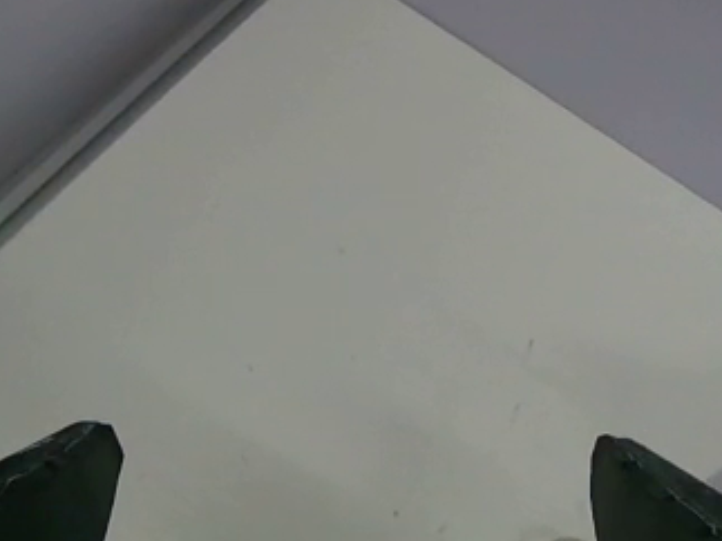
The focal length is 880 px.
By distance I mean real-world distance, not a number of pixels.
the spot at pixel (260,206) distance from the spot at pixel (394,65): 8.1 inches
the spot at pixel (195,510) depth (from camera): 17.2 inches
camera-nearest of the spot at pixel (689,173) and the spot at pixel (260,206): The spot at pixel (260,206)
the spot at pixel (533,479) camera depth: 20.5 inches
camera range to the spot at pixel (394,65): 28.1 inches
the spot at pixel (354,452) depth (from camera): 19.3 inches
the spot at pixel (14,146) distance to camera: 21.7 inches
